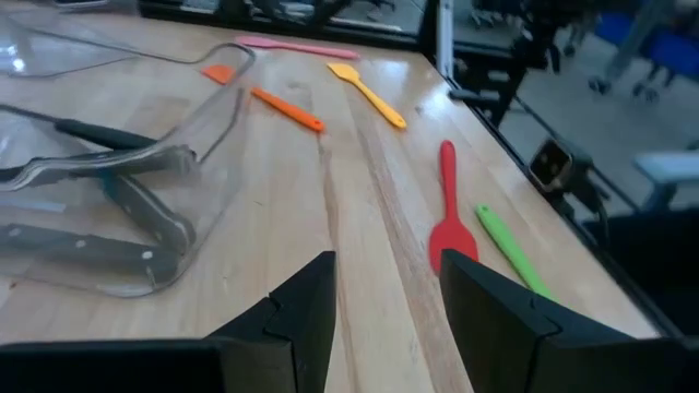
Operator: How far is the point at (x=436, y=145) to the point at (x=388, y=58)? In cm, please.
Robot: 28.8 centimetres
Operator: quick q: the point at (x=63, y=180) farther from cam than the point at (x=642, y=106)? Write 1 for yes and 0 for no.
Robot: 0
Operator: Please determine whether the point at (x=388, y=58) is closer to the camera than the point at (x=640, y=19). Write 1 for yes and 0 for no.
Robot: 1
Operator: What's the distance from my viewpoint to the point at (x=481, y=146)? In cm, please.
Robot: 42.1 centimetres
